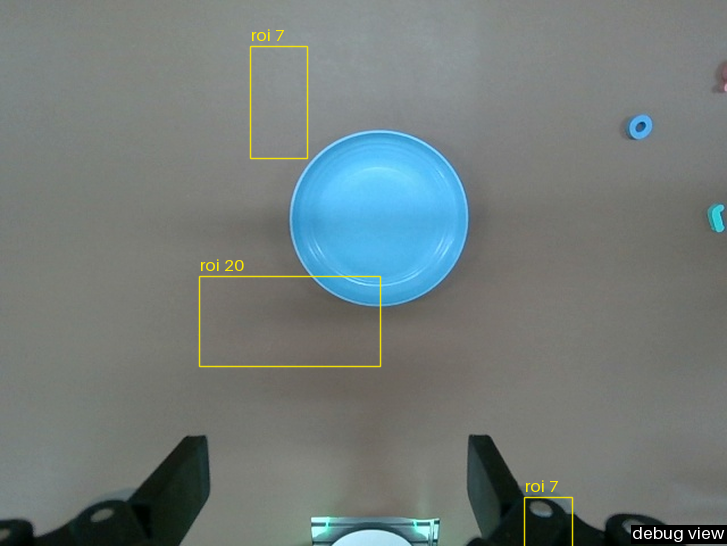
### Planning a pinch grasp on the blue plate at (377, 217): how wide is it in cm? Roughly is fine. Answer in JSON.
{"answer_cm": 20}

